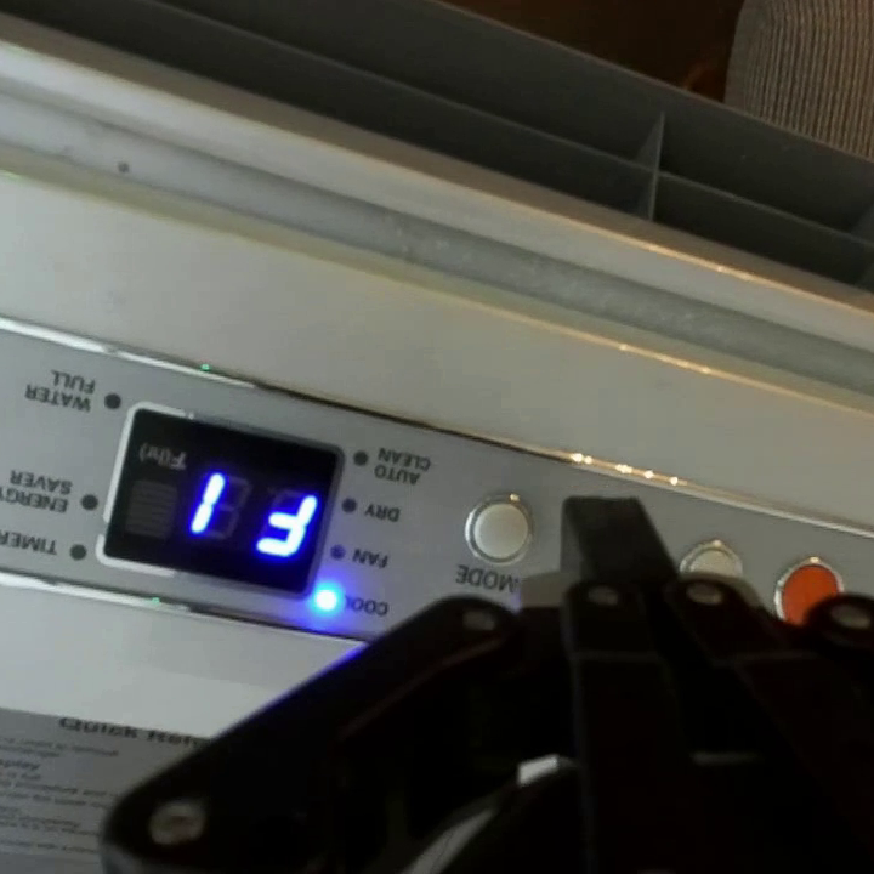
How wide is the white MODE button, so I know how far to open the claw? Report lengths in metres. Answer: 0.014 m
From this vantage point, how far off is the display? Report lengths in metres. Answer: 0.178 m, roughly.
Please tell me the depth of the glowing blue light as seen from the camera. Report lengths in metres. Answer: I'd say 0.186 m.
